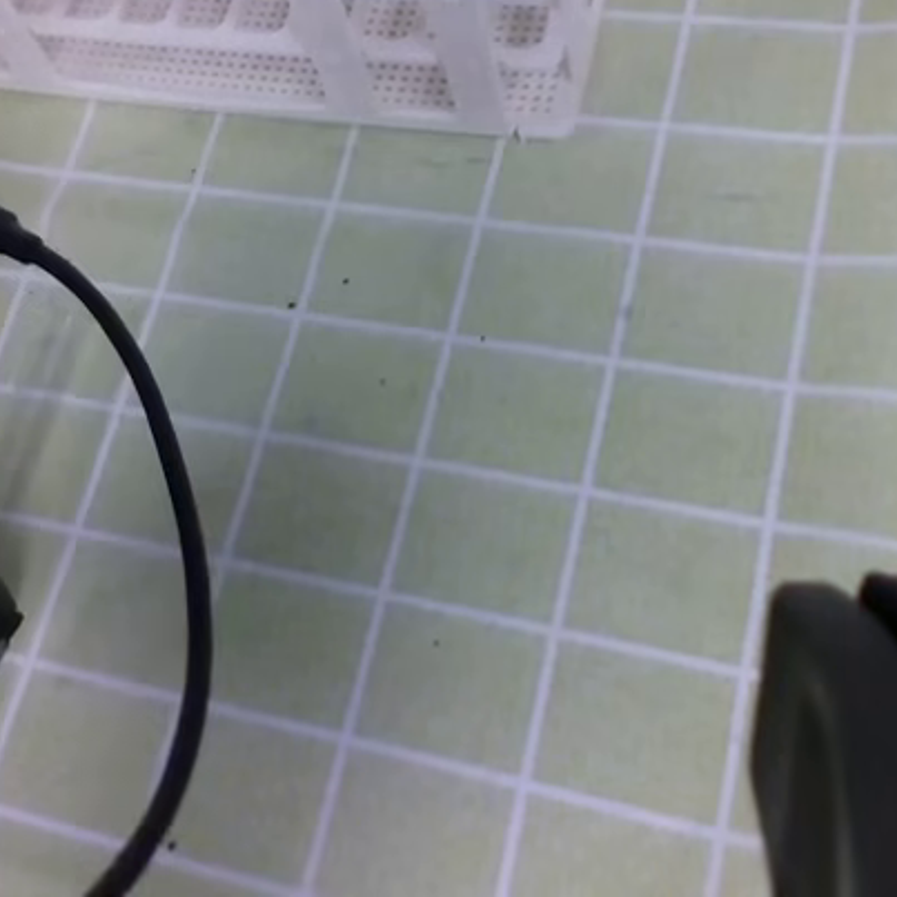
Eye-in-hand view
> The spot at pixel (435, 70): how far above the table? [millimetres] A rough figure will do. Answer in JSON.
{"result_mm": 25}
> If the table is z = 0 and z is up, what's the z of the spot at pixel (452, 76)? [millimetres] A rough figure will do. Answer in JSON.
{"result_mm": 29}
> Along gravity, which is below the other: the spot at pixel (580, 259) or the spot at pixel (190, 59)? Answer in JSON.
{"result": "spot at pixel (580, 259)"}
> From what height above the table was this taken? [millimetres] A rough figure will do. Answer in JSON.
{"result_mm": 355}
